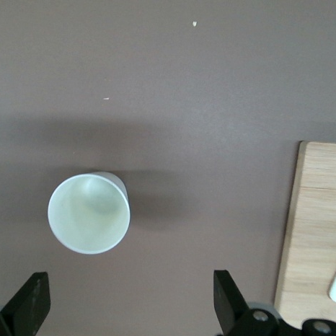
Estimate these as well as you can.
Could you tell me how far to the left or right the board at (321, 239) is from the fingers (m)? 0.215 metres to the right, more or less.
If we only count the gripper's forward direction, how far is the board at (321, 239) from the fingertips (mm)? Close to 158 millimetres.
